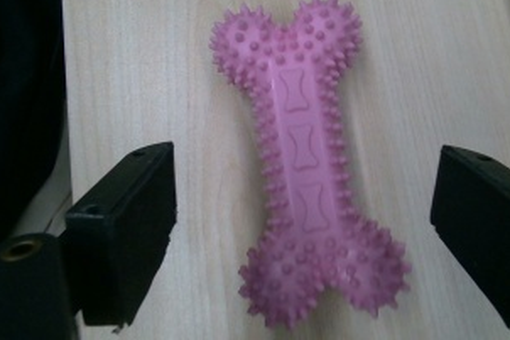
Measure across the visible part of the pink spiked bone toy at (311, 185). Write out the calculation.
Real span: about 9.2 cm
Opposite edges: (289, 26), (325, 284)
Span in the image = sqrt((325 - 289)^2 + (284 - 26)^2) = 260 px
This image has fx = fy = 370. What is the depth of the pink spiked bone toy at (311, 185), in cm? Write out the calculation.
Depth = focal length * real span / span in the image = 370 * 9.2 / 260 = 13.1 cm
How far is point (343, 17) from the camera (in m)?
0.136
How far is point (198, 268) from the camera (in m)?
0.149
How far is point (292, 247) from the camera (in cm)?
12.2
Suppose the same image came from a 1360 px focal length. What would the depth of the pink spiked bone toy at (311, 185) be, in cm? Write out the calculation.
Depth = focal length * real span / span in the image = 1360 * 9.2 / 260 = 48.1 cm
